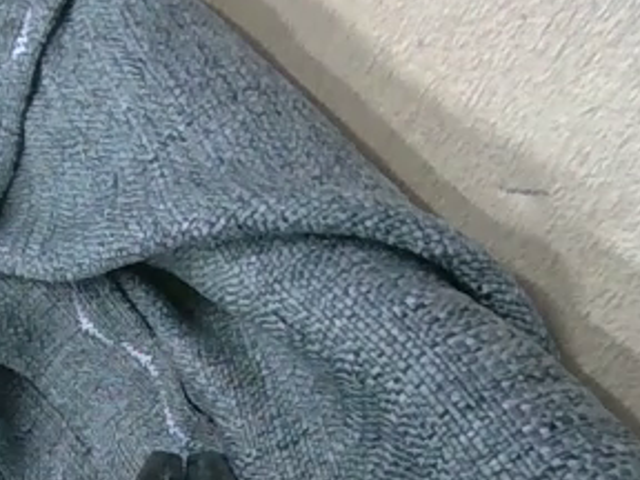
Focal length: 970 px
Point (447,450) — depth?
10.2 cm
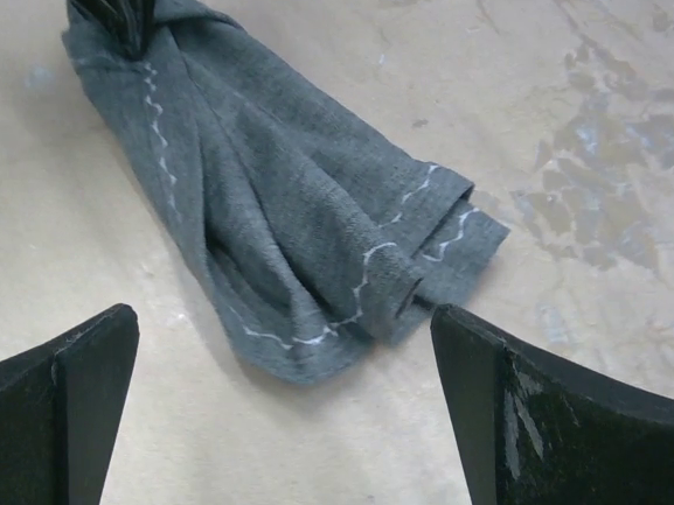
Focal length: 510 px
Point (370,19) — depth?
34.7 cm
